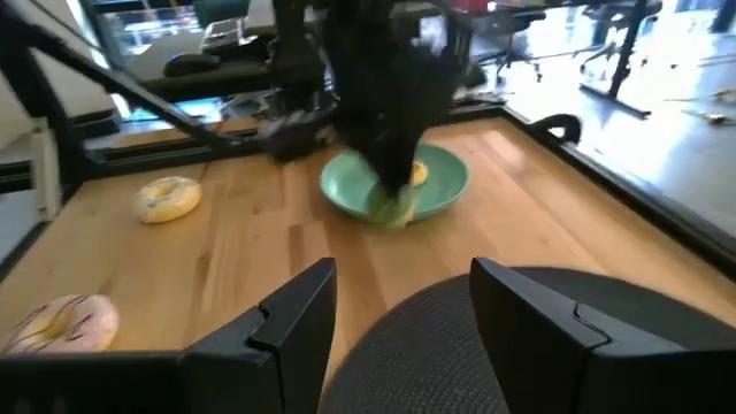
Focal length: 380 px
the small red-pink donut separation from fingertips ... 35.5 cm.
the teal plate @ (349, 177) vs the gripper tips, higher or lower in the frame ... Higher.
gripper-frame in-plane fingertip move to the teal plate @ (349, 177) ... Left by 4.9 cm / down by 9.3 cm.
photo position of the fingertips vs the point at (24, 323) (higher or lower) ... Higher.
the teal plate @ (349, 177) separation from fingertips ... 43.9 cm.
